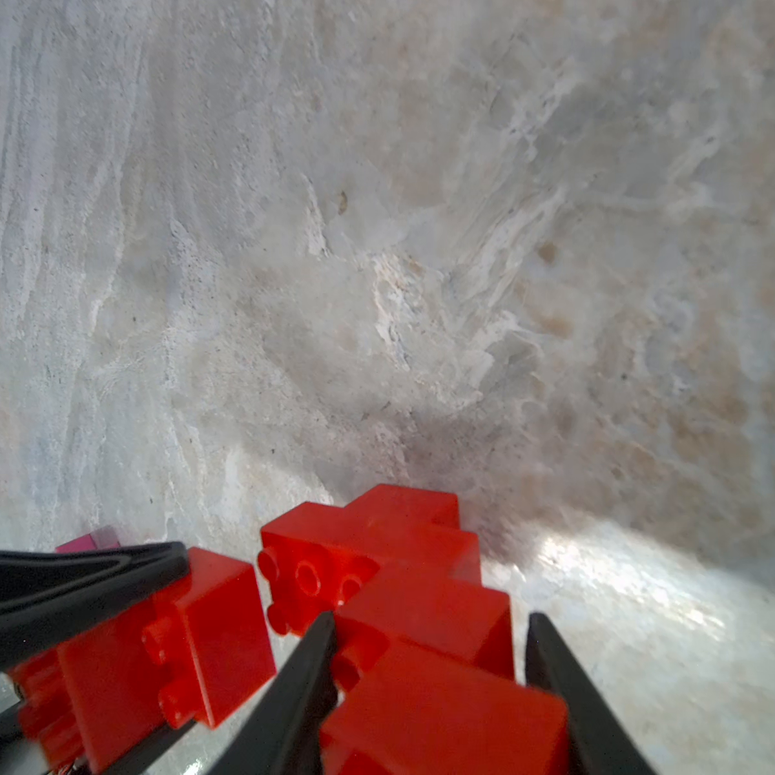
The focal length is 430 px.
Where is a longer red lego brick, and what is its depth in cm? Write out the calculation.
Pixel: (431, 714)
Edge pixels: (338, 708), (566, 708)
Span in the image = 566 - 338 = 228 px
Physical span ≈ 3.6 cm
Distance = focal length · physical span / span in the image = 430 · 3.6 / 228 = 6.8 cm
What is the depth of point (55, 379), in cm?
27.7
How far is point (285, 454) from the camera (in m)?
0.176
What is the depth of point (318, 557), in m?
0.116
